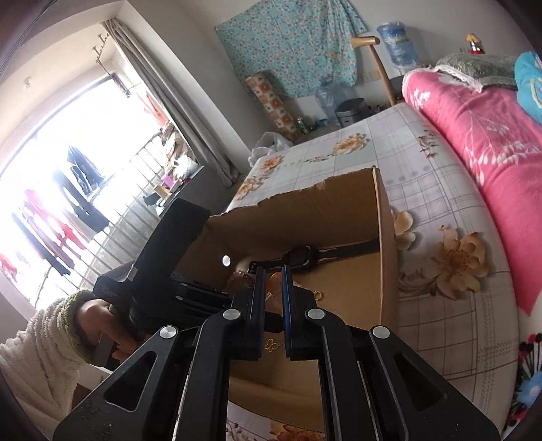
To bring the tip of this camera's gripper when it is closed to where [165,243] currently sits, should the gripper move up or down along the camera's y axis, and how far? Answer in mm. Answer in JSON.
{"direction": "up", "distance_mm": 22}

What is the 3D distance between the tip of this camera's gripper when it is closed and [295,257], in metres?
0.171

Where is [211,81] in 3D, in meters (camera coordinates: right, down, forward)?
(-0.572, -1.235, 1.447)

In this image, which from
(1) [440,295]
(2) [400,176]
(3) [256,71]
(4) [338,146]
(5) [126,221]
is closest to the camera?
(1) [440,295]

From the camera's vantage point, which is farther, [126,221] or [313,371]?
[126,221]

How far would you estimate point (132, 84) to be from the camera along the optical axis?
171.1cm

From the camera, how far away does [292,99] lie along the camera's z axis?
1772 millimetres

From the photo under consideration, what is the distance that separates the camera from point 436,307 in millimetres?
150

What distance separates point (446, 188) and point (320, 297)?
9.11 inches

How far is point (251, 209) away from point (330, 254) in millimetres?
125

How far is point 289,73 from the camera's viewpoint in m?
1.561

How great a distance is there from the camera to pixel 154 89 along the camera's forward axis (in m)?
1.311

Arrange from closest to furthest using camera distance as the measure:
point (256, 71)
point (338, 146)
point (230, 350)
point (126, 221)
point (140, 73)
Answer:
point (230, 350)
point (338, 146)
point (140, 73)
point (256, 71)
point (126, 221)

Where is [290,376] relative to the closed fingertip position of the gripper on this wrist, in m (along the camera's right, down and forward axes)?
(0.014, 0.139, 0.062)

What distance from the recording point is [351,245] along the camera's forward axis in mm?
270

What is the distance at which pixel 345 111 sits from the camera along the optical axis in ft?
4.407

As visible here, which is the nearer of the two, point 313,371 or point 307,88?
point 313,371

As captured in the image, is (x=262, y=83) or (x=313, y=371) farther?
(x=262, y=83)

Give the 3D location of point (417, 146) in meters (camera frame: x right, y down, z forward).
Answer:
(0.263, -0.143, 0.305)

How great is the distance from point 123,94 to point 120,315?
2973mm

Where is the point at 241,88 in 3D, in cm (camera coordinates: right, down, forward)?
(-35.2, -132.3, 172.3)

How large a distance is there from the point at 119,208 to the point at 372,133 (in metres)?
2.570

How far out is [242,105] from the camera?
5.671ft

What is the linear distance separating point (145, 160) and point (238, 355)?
282.5 centimetres

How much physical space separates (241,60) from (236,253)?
2.024m

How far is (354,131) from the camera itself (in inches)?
20.07

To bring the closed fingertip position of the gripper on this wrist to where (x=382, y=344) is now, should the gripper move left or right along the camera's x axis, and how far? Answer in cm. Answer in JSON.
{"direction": "right", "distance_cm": 3.6}
